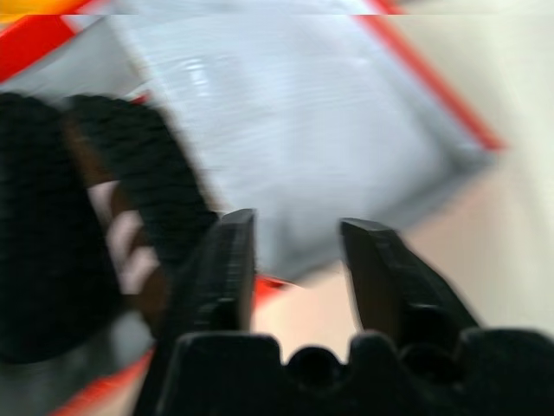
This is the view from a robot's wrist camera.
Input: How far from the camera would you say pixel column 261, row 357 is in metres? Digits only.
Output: 0.054
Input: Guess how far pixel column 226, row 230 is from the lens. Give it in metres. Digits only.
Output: 0.080
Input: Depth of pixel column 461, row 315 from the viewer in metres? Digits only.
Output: 0.065
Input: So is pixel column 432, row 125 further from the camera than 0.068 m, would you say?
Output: Yes
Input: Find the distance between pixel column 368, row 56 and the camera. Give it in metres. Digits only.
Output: 0.184
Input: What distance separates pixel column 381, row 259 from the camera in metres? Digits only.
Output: 0.073
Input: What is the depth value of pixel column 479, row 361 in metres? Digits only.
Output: 0.053
